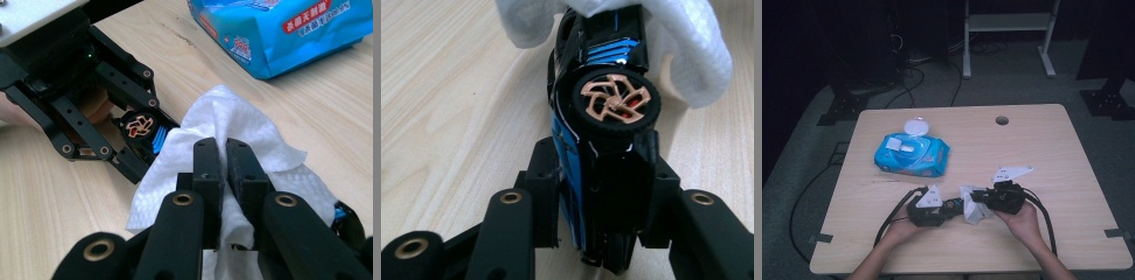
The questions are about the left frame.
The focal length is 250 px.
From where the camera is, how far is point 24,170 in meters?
0.244

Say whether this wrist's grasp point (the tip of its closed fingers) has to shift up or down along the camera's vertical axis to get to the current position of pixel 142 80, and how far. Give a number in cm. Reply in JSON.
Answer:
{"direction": "up", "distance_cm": 5.0}

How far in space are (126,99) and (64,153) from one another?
0.053 metres

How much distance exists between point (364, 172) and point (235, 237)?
5.65 inches

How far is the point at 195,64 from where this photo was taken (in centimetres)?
29.0

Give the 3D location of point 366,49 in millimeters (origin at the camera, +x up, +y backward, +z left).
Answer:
(89, -241, -177)

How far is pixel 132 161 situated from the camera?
0.540 feet

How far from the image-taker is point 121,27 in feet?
1.314

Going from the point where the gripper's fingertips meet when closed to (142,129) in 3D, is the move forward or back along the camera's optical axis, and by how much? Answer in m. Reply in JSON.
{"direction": "forward", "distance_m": 0.050}

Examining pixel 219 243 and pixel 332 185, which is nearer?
pixel 219 243

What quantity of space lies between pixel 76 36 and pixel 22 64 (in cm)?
3.8

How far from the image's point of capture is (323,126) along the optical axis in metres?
0.197

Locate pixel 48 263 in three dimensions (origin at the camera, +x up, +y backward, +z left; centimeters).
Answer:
(-8.7, -17.8, 9.6)

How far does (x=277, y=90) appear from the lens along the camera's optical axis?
23.4cm

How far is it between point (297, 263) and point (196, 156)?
48 mm

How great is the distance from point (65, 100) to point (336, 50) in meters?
0.239

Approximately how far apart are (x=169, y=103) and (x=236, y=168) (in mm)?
185

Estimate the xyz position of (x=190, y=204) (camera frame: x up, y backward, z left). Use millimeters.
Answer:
(-17, -67, -1)

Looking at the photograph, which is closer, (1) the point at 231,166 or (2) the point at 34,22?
(1) the point at 231,166

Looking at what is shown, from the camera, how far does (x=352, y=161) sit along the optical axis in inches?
6.82

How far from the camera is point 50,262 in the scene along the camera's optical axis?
179mm

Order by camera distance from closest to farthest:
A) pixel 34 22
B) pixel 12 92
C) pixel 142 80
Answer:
pixel 34 22 → pixel 12 92 → pixel 142 80

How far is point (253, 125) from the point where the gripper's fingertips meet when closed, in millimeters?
31

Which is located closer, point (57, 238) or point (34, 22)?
point (34, 22)

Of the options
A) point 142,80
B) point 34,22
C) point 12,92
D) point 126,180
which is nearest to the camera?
point 34,22

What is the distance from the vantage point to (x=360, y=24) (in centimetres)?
22.1

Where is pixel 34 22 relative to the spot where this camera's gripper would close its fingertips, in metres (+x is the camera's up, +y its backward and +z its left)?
(0.065, -0.015, 0.088)
